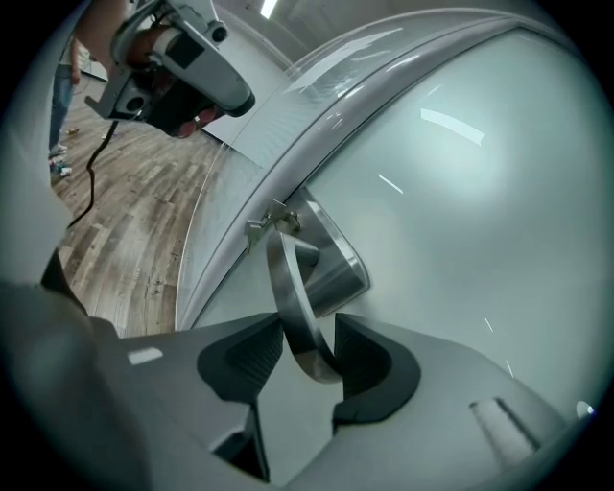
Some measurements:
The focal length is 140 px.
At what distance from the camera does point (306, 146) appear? Roughly 19.2 cm.
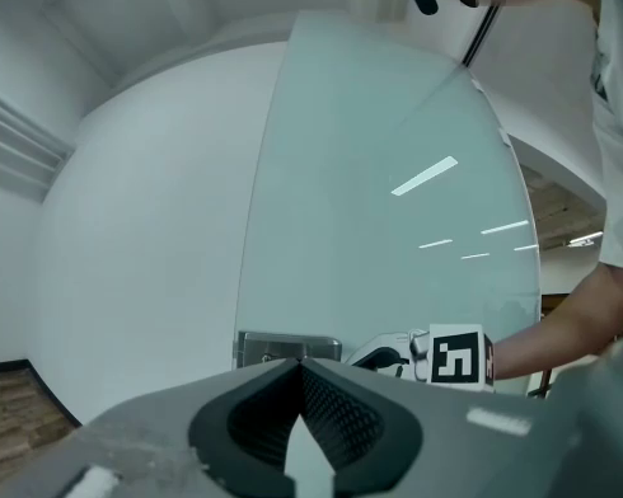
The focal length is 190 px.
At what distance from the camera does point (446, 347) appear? Roughly 17.7 cm.
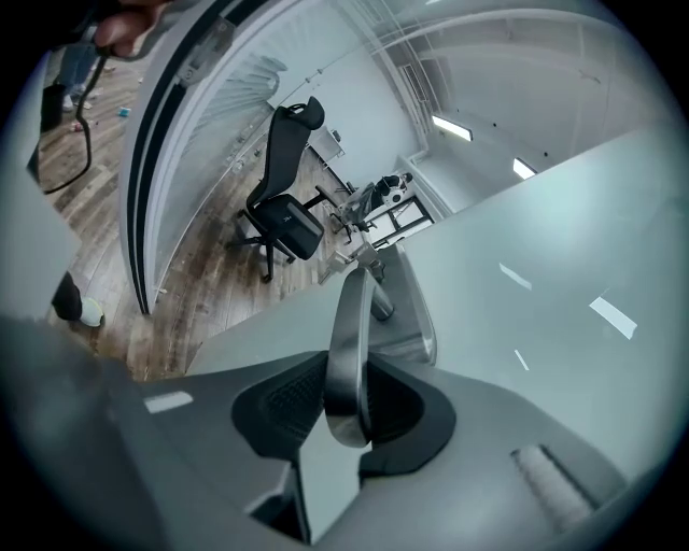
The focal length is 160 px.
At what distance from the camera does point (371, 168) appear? Roughly 368.3 cm.
